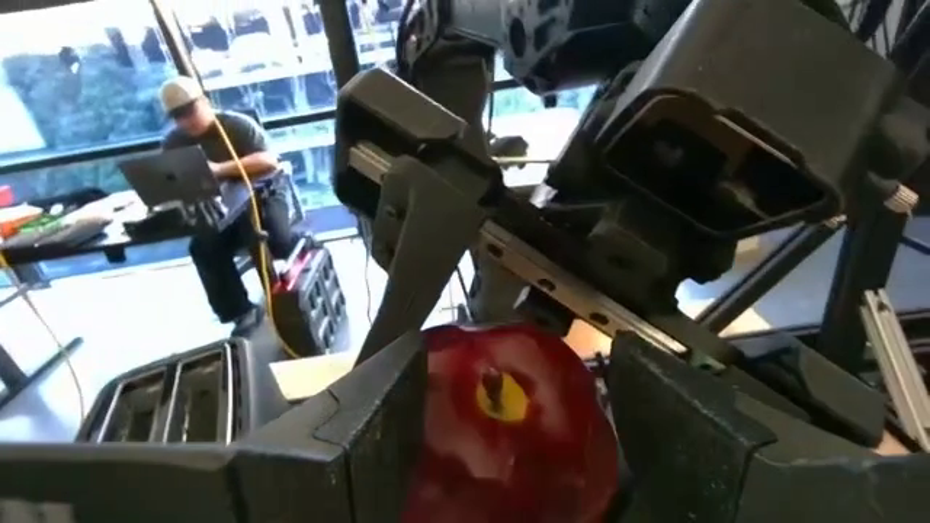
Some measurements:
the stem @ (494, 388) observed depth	0.11 meters
